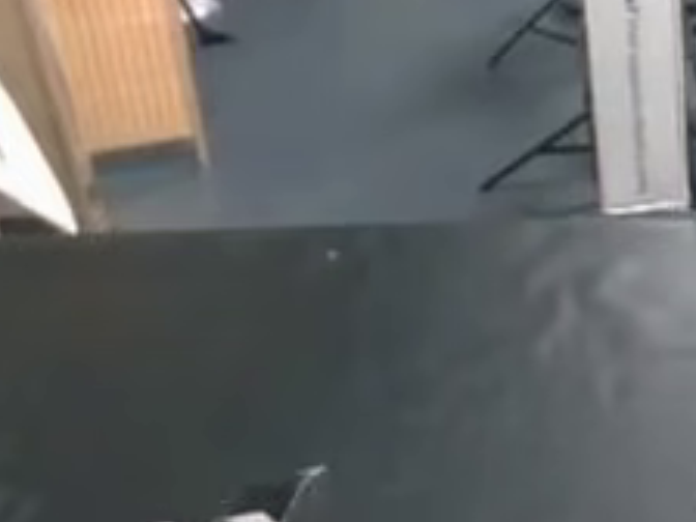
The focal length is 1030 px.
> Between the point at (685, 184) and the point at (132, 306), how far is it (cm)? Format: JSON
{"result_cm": 91.9}
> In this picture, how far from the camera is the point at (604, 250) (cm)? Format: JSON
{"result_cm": 52.8}
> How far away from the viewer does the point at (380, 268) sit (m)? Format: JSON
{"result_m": 0.555}
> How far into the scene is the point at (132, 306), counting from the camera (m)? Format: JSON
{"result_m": 0.568}
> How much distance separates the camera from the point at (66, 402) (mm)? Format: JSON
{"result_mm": 496}
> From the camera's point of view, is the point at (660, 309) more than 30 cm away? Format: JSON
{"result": true}
